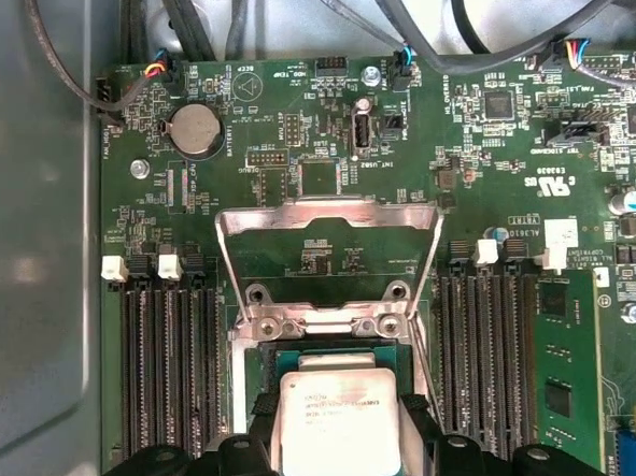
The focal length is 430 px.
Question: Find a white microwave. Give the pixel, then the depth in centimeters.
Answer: white microwave not found

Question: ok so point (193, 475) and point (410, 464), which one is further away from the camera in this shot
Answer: point (410, 464)

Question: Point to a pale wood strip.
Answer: not in the image

